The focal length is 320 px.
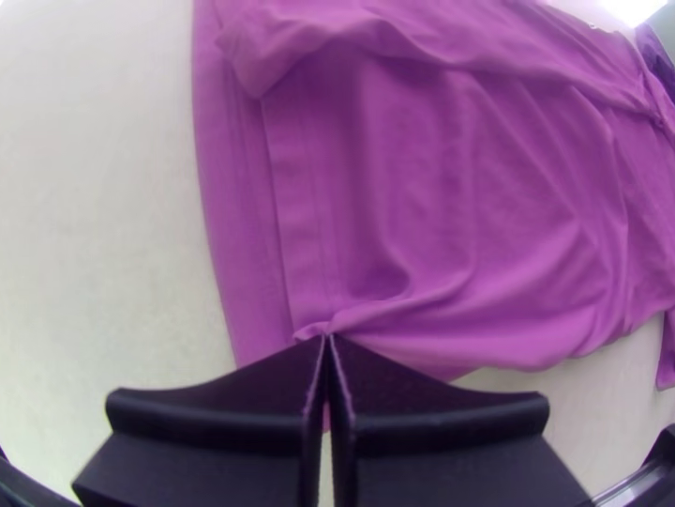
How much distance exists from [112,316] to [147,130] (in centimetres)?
9.0

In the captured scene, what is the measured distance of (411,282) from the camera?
0.14 m

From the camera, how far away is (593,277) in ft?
0.50

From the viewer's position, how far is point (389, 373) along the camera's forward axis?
6.7cm

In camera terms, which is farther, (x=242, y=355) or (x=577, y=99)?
(x=577, y=99)

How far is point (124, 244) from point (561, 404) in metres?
0.26

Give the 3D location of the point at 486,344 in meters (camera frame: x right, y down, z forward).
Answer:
(0.071, 0.042, 0.138)

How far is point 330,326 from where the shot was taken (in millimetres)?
125

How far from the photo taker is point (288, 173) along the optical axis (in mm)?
136

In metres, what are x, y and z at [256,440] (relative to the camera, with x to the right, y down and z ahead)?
(-0.011, 0.025, 0.037)

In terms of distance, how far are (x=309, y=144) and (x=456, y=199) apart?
0.07m

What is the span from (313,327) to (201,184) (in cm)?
7.8

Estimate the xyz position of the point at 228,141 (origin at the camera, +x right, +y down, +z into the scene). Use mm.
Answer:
(-49, -51, 135)

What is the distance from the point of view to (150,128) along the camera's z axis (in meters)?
0.13

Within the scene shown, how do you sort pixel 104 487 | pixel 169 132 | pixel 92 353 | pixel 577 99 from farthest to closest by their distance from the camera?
pixel 577 99, pixel 169 132, pixel 92 353, pixel 104 487

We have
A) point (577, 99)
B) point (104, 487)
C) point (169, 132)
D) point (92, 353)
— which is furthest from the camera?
point (577, 99)

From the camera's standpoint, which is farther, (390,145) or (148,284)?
(390,145)

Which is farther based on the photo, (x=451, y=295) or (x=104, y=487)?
(x=451, y=295)

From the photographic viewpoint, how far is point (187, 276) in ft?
0.41

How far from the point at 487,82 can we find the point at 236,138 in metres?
0.15

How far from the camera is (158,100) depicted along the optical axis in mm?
133

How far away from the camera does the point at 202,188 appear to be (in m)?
0.13

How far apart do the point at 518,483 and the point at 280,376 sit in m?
0.05
